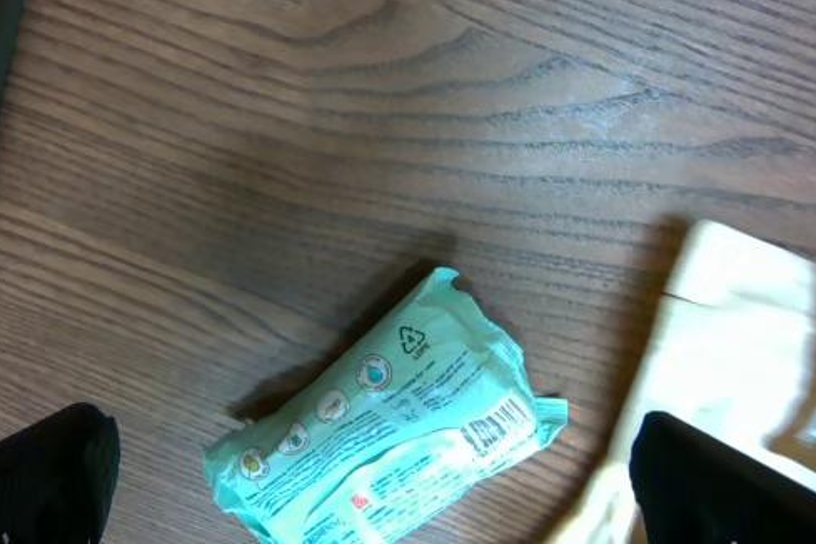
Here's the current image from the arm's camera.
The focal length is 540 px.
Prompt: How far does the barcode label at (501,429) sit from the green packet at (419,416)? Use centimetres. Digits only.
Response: 3.1

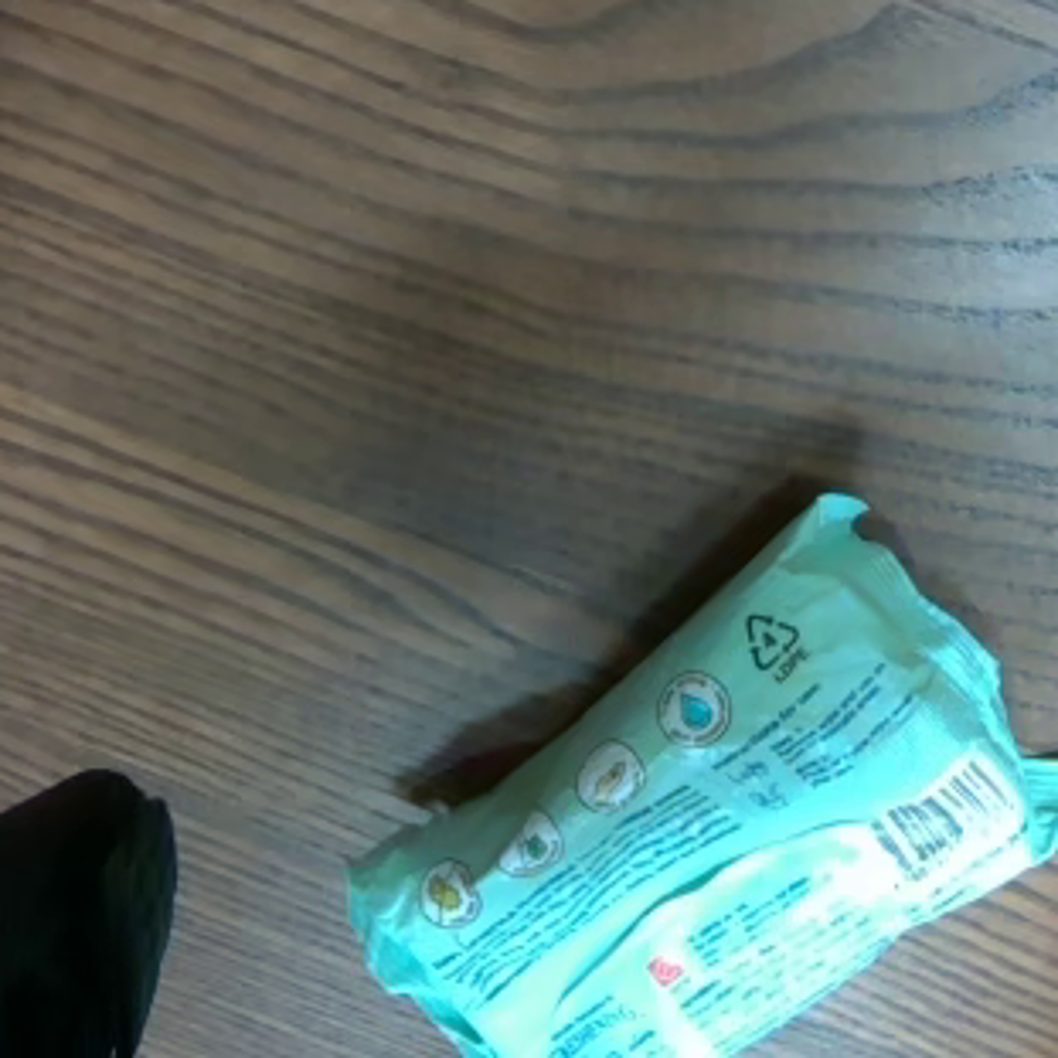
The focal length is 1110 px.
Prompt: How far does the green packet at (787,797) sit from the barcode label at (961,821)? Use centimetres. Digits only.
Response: 3.2

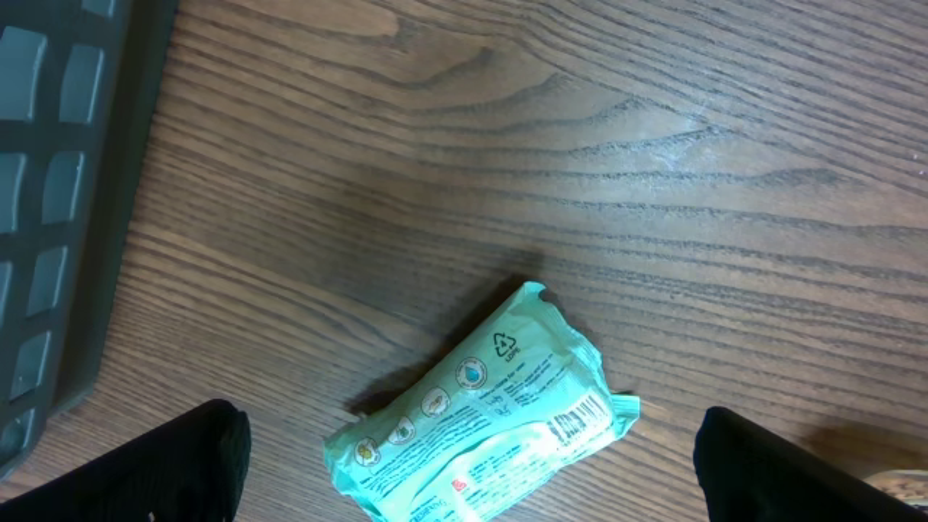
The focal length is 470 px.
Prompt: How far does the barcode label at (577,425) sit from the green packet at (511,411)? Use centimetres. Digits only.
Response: 3.0

